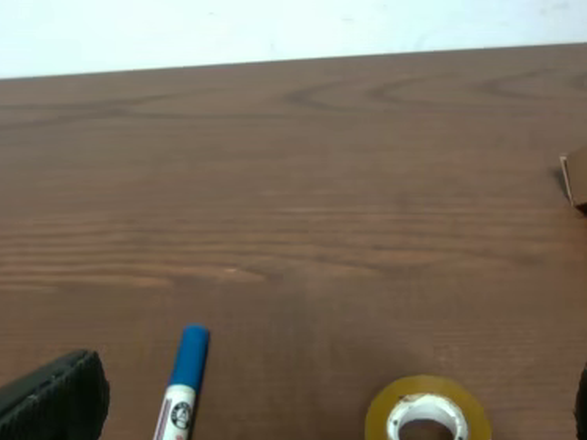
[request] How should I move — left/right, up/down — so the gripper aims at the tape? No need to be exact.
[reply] Right: 2 inches, down: 5 inches
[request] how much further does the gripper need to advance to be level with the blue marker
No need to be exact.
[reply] 4 inches
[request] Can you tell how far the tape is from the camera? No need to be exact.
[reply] 9 inches
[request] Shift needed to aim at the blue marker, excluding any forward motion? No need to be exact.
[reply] Left: 3 inches, down: 5 inches
